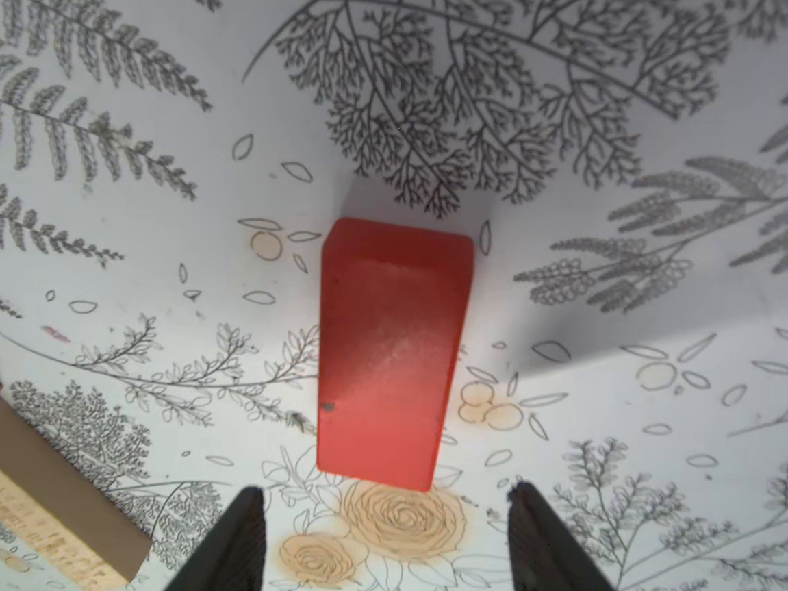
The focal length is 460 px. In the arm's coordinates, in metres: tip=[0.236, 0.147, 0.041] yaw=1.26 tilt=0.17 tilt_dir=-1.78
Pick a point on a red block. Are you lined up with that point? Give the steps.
Red block: at (396, 272)
Where the gripper would land: (394, 454)
Gap right in the image ≈ 0.000 m
Gap up in the image ≈ 0.044 m
Image right, in the arm's axes = (cos(yaw), sin(yaw)) = (cos(1.26), sin(1.26)) = (0.306, 0.952)
Image up, in the arm's axes = (-sin(yaw), cos(yaw)) = (-0.952, 0.306)
Move = gap right × image right + gap up × image up = 0.000 × (0.306, 0.952) + 0.044 × (-0.952, 0.306) = (-0.042, 0.013) m
New position = tip + move = (0.236, 0.147) + (-0.042, 0.013) = (0.194, 0.160) m
Distance to move = √((-0.042)² + 0.013²) = 0.044 m
Lined up (within 0.02 m)? 0.044 ≥ 0.02, so no
